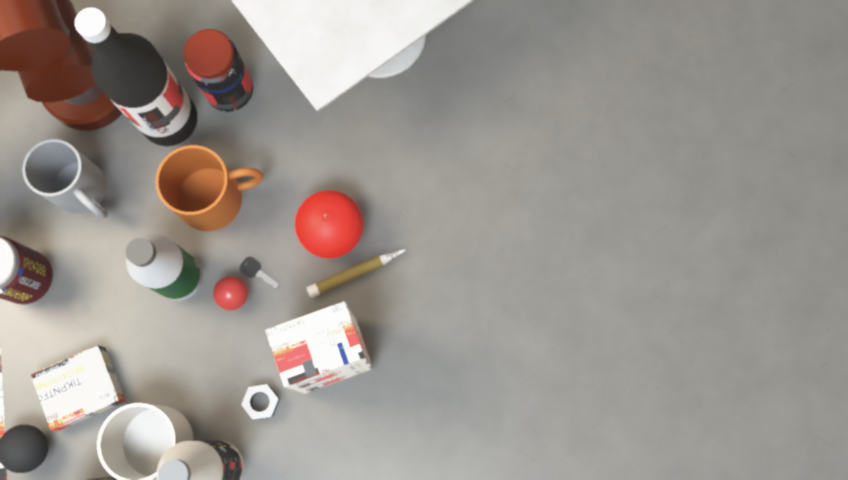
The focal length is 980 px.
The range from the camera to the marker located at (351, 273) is 1.213 m.
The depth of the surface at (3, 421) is 1.194 m.
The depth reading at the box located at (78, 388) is 1.172 m.
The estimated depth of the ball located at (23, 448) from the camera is 1.134 m.
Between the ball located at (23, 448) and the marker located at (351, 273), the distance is 0.433 m.
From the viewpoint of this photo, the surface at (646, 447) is 1.185 m away.
